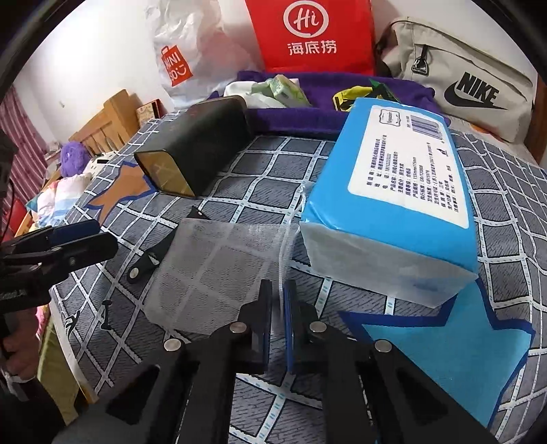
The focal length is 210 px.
Depth to the surface at (379, 210), please.
A) 3.9 centimetres
B) 8.2 centimetres
Answer: B) 8.2 centimetres
Depth to the surface at (131, 279), please.
A) 70.5 centimetres
B) 15.1 centimetres
C) 32.6 centimetres
Answer: B) 15.1 centimetres
Depth to the blue tissue pack at (407, 191), please.
A) 5.7 centimetres
B) 8.4 centimetres
C) 12.3 centimetres
D) 18.2 centimetres
Answer: B) 8.4 centimetres
